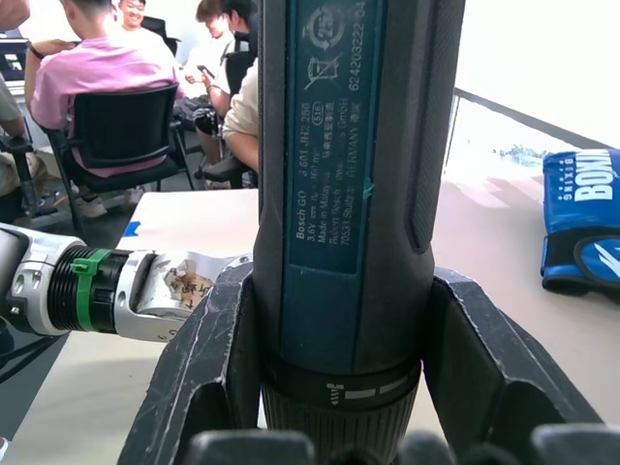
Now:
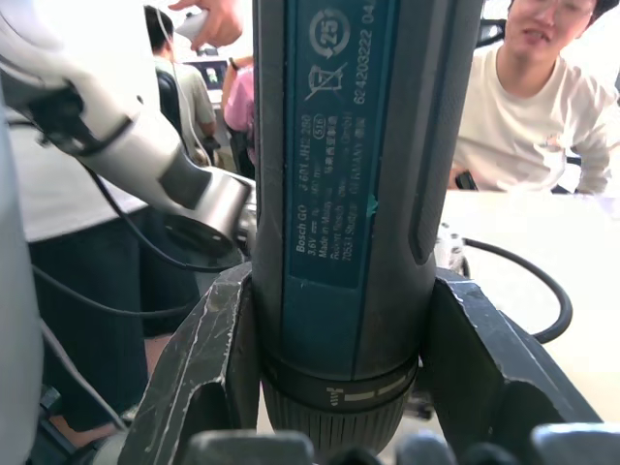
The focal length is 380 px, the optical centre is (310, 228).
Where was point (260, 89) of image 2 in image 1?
on the gripper
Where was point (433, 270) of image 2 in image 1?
on the gripper
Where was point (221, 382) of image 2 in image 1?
on the gripper
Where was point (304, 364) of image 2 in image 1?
on the gripper
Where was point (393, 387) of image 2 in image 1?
on the gripper
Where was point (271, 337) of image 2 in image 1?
on the gripper
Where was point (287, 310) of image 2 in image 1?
on the gripper
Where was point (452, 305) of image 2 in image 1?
on the gripper
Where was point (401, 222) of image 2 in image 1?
on the gripper
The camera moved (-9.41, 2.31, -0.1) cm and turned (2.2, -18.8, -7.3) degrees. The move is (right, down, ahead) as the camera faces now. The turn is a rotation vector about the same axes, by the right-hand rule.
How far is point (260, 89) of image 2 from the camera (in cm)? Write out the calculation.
In image 1: it moves with the camera, so can't triangulate
Depth ≈ 6.2 cm
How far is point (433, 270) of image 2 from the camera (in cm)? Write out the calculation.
In image 1: it moves with the camera, so can't triangulate
Depth ≈ 7.4 cm
